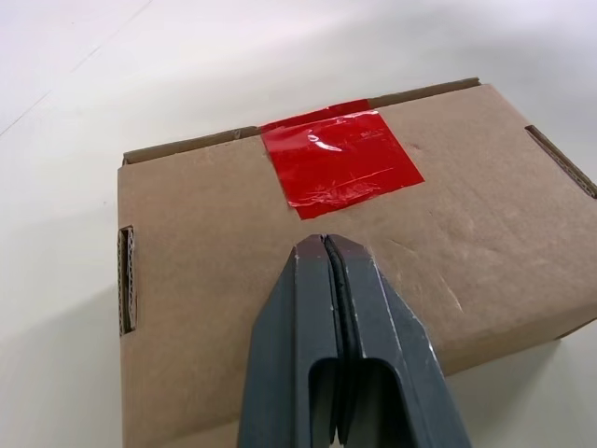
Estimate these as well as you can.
Width-wise, the red tape comes in at 4 centimetres.
From the viewpoint of this photo, the red tape is 12 centimetres away.
